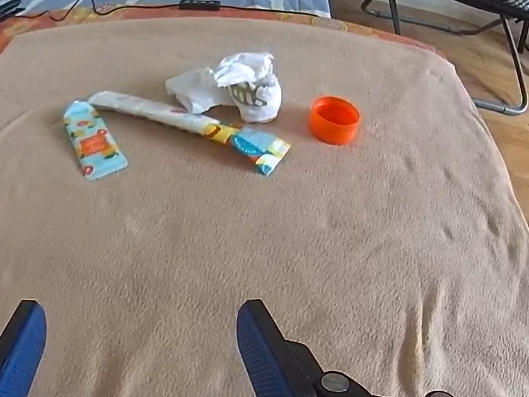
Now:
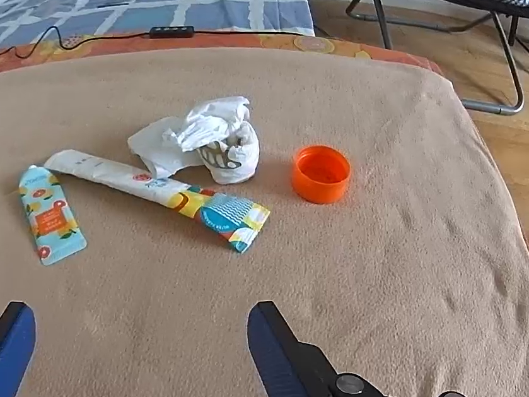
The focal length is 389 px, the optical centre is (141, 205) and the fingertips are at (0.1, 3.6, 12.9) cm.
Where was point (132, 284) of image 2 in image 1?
[170, 195]
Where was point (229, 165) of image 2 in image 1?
[256, 103]
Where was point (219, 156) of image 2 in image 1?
[248, 94]
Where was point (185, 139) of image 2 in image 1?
[220, 77]
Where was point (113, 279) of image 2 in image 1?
[153, 192]
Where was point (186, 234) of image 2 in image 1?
[218, 158]
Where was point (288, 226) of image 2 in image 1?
[306, 158]
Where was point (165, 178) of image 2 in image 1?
[199, 113]
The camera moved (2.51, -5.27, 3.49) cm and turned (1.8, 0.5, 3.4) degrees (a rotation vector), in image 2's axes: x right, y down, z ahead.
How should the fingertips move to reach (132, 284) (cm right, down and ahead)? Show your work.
Match in image 1: (170, 195)
Lens distortion: small
With the camera's turn undone = (170, 195) rotated by (-1.8, -0.5, -3.4) degrees = (166, 206)
Disparity in y = 206 - 284 = -78 px
Pixels from centre = 206 - 205 = 1 px
Depth = (focal length · move down - pixels from centre · move ahead) / disparity = (389 · (-5.27) - 1 · 3.49) / (-78) = (-2050.03 - 3.49) / (-78) = -2053.52 / (-78) = 26.3 cm
Right of the camera = (x - centre x) · depth / focal length = (132 - 141) · 26.3 / 389 = -0.6 cm
Down from the camera = (y - centre y) · depth / focal length = (284 - 205) · 26.3 / 389 = 5.3 cm
Offset = (right, down, depth) - fingertips = (-0.6, 5.3, 26.3) - (0.1, 3.6, 12.9) = (-0.7, 1.7, 13.4) cm
Is that point where the fingertips would close? no
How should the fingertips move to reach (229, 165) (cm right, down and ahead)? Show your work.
Match in image 1: (256, 103)
Lens distortion: too large to triangulate
Depth ≈ 27.8 cm
Right of the camera = (x - centre x) · depth / focal length = (229 - 141) · 27.8 / 389 = 6.3 cm
Down from the camera = (y - centre y) · depth / focal length = (165 - 205) · 27.8 / 389 = -2.9 cm
Offset = (right, down, depth) - fingertips = (6.3, -2.9, 27.8) - (0.1, 3.6, 12.9) = (6.2, -6.5, 14.9) cm
Is that point where the fingertips would close? no
